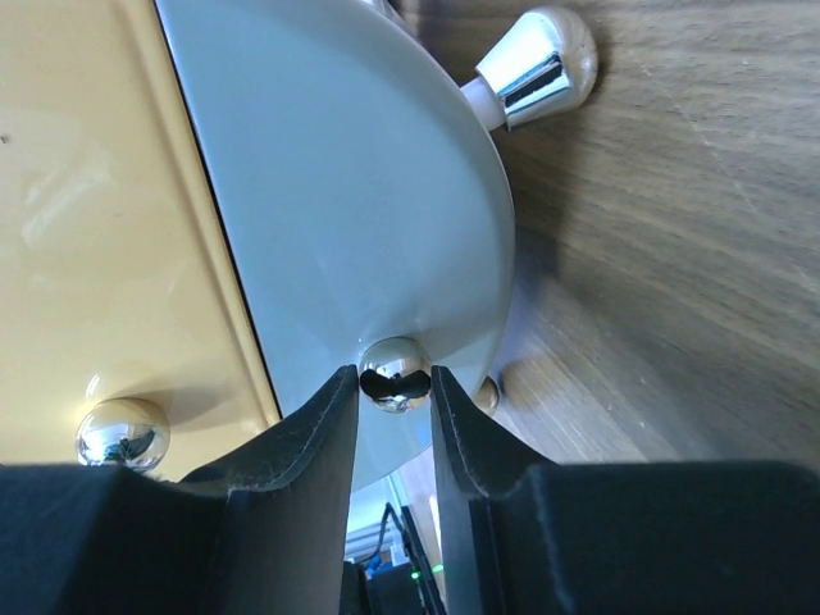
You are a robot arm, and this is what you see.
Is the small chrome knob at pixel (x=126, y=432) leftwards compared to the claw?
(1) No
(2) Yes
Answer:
2
